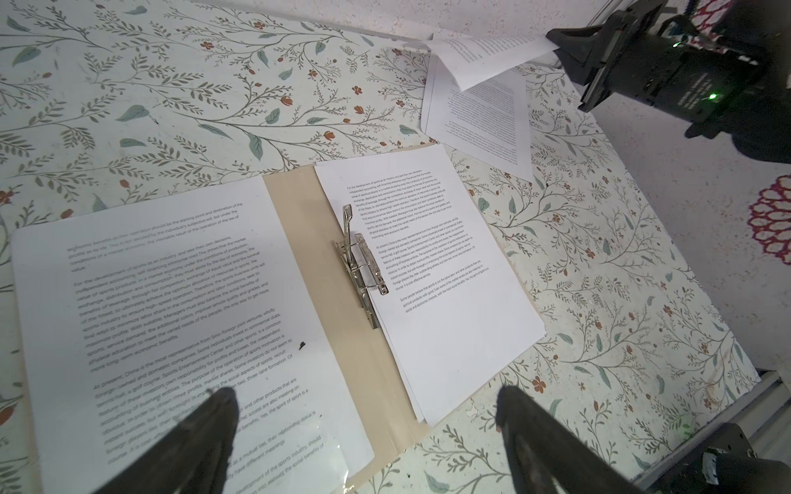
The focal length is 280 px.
State whether the beige folder at (311, 227) appears left or right of the gripper.
Answer:
left
What's the approach-axis offset to the beige folder at (311, 227) from the fingertips? [cm] Digits only.
Answer:
23.2
